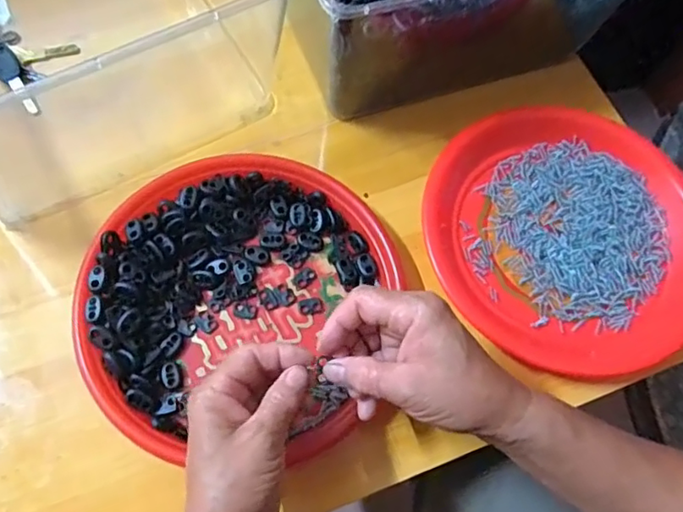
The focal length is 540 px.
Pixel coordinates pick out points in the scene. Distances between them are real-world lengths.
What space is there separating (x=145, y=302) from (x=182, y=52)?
0.25m

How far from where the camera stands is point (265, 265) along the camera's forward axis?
42.8cm

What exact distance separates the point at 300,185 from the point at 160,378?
0.18 m

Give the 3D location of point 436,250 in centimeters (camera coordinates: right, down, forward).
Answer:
(7.3, -0.4, 42.7)

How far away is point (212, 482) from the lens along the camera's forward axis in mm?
269

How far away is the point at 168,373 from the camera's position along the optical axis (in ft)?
1.25

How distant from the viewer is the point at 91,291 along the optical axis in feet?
1.25

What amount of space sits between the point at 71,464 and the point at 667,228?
0.50 meters

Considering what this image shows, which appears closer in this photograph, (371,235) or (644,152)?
(371,235)

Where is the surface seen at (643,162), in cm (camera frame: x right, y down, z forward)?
(25.8, -7.9, 48.1)

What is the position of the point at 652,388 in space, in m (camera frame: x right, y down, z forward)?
(0.492, 0.213, 0.880)

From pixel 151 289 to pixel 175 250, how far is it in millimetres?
36

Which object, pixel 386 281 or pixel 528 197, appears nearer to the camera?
pixel 386 281

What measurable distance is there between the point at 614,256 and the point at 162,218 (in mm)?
365

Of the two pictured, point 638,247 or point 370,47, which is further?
point 638,247

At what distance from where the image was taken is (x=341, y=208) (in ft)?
1.44

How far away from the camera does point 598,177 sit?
483 mm

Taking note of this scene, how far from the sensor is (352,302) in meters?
0.32

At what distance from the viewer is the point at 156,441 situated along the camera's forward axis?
0.35m

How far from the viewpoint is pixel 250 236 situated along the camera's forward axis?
0.43 metres

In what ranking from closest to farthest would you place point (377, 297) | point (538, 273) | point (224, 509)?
point (224, 509) → point (377, 297) → point (538, 273)

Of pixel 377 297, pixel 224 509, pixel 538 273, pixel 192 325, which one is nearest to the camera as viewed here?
pixel 224 509

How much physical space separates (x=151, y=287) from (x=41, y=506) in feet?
0.54
